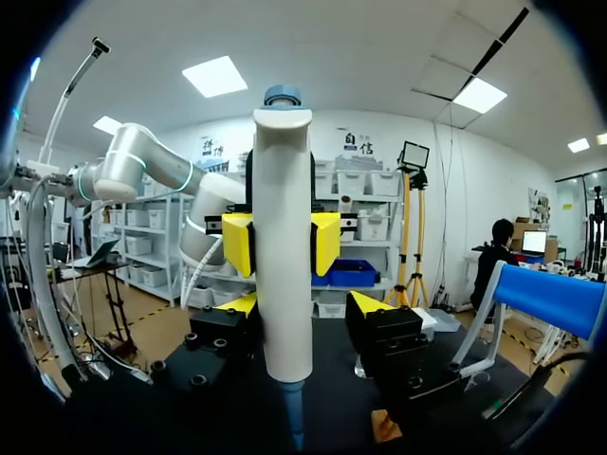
> What's the range from the camera to the spot at (377,299)?
6.8 ft
> How far back from the lens is the spot at (404,132)?
7.4 ft
> The spot at (466,217) is how far from the spot at (377,299)?
5.5 ft
> Estimate the distance from the camera to the spot at (466,217).
7.0 ft
> Give the depth of the spot at (325,176) relative to the camera.
6.2 ft
> Camera-to-spot at (166,267) range?
6.4 ft
> What's the straight distance from the spot at (452,227) over to the spot at (166,267)?
12.1 ft
> I want to know how far the spot at (325,176) is from the spot at (404,132).
4.6 ft
